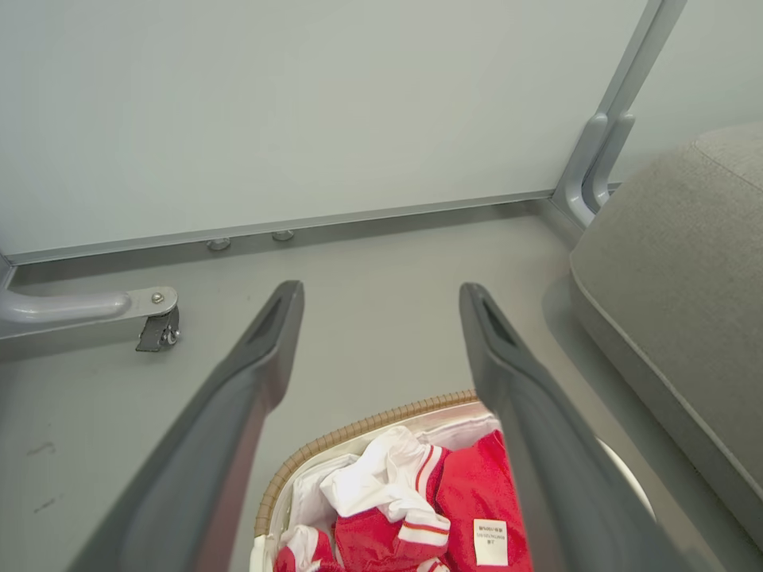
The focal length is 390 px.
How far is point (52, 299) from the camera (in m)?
0.461
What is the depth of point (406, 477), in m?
0.346
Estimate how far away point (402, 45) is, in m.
0.489
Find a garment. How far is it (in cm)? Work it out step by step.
Location: (392, 531)
Opposite edges: (327, 499), (431, 499)
Span in pixels = 431 - 327 = 104 px
Physical span ≈ 8.3 cm
Distance = focal length · physical span / span in pixels = 390 · 8.3 / 104 = 31.1 cm
